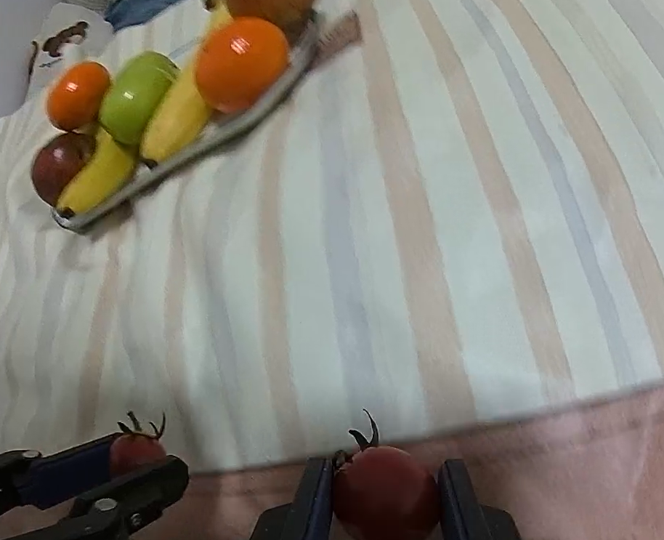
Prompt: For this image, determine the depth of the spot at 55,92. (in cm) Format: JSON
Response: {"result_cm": 30.5}

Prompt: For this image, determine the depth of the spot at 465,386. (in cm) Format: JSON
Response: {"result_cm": 14.4}

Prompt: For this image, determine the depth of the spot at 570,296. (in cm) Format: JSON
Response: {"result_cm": 14.2}

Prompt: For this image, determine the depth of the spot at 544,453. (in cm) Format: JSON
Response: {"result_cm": 12.5}

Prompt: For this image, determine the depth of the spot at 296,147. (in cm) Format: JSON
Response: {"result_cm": 22.7}

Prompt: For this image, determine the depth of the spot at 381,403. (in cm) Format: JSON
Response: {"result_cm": 15.4}

